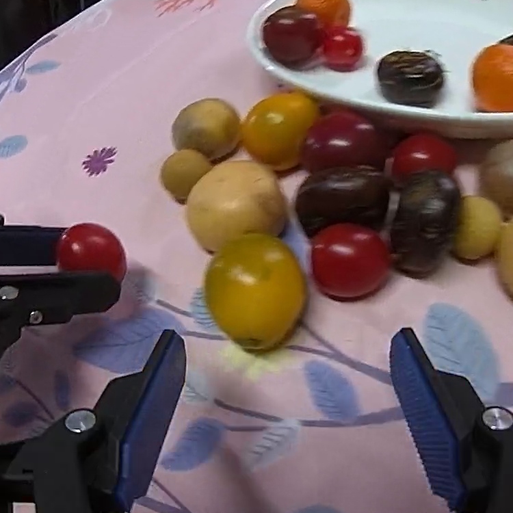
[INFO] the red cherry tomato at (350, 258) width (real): 30 millimeters
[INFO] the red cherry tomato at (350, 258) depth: 156 millimeters
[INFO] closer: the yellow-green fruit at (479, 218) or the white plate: the yellow-green fruit
